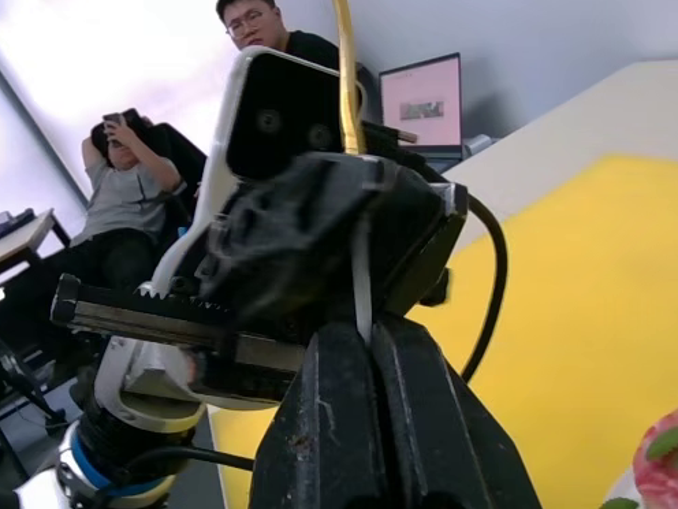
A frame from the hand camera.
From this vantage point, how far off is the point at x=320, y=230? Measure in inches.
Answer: 3.8 inches
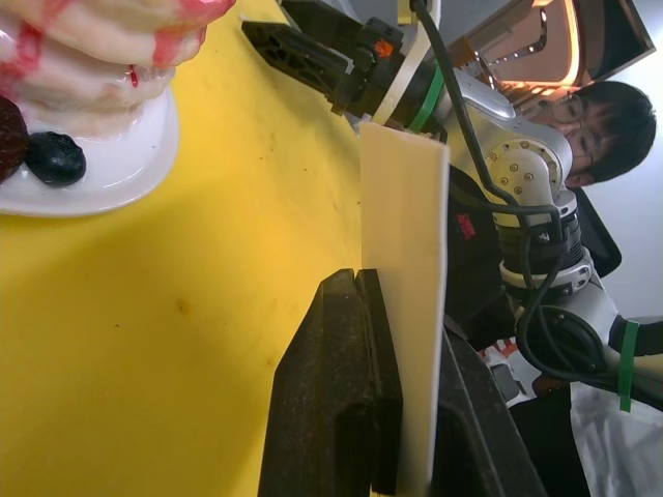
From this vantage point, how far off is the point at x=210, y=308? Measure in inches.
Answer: 5.7 inches
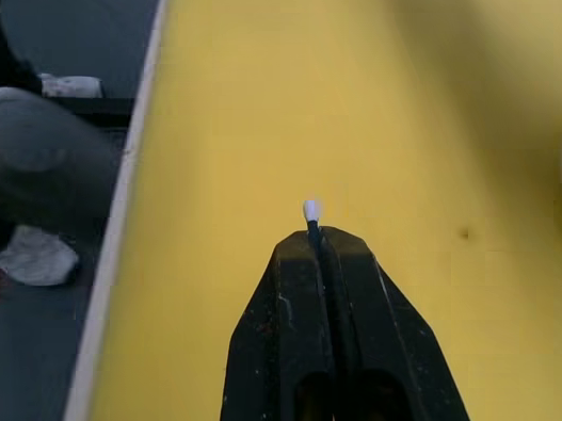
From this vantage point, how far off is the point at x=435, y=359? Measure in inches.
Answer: 2.5 inches
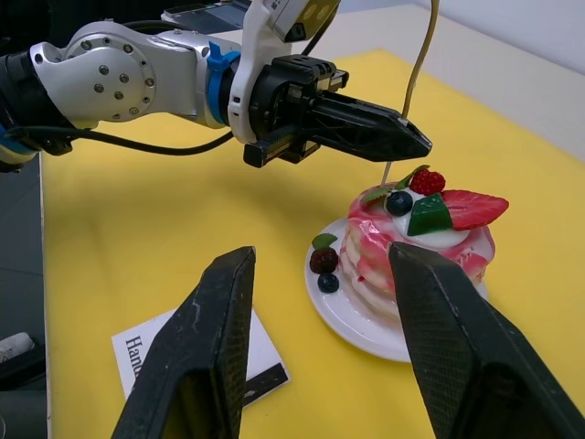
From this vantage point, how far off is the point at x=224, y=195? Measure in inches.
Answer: 12.5 inches
